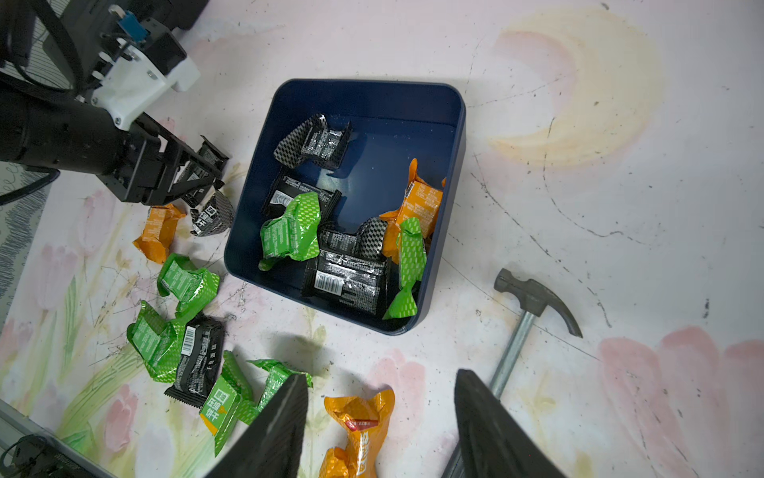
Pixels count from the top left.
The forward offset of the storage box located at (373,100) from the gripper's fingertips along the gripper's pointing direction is 22.4 cm.
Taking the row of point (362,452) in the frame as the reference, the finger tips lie above it.
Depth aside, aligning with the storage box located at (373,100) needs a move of 0.8 cm to the left and 8.1 cm up.
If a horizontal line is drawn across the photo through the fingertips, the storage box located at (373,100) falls above it.
